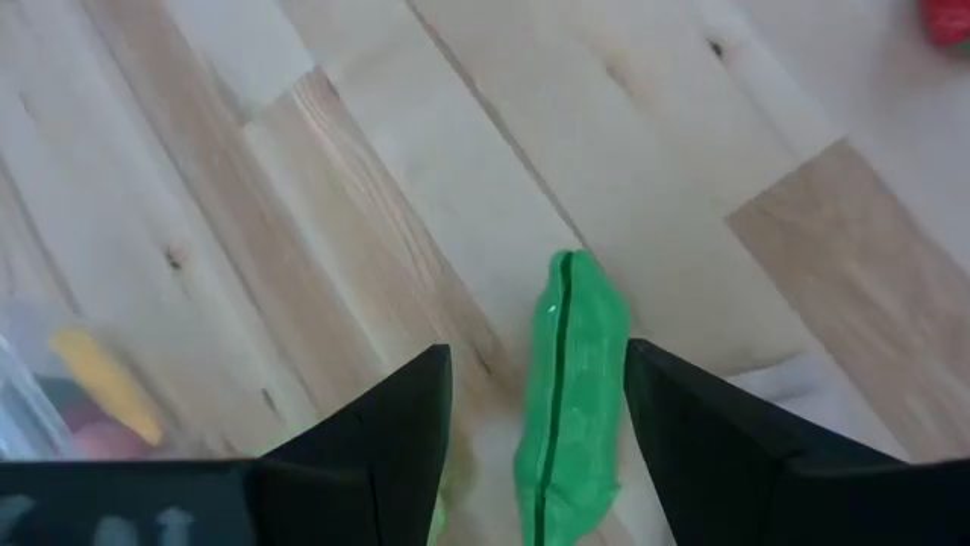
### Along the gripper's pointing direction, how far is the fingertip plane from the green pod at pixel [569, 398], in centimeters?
About 2.9 centimeters along the axis.

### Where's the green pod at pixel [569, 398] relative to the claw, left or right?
Hmm, right.

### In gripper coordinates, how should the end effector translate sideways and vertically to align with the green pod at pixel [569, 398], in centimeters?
Move 1.3 centimeters to the right and 2.8 centimeters down.

